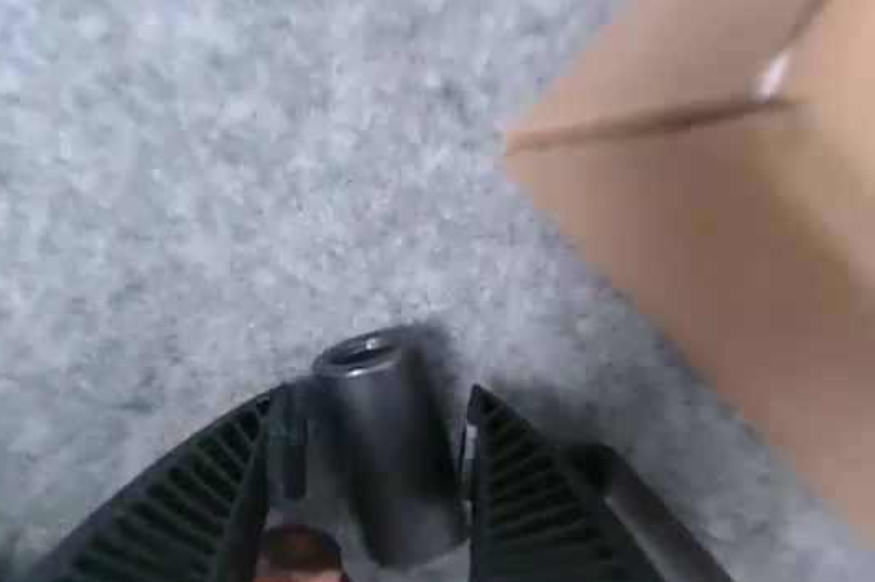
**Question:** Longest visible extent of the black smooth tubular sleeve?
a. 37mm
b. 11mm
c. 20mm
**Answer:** a

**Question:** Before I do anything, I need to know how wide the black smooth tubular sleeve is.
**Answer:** 18mm.

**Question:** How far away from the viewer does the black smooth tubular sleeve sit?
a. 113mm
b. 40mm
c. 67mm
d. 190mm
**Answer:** a

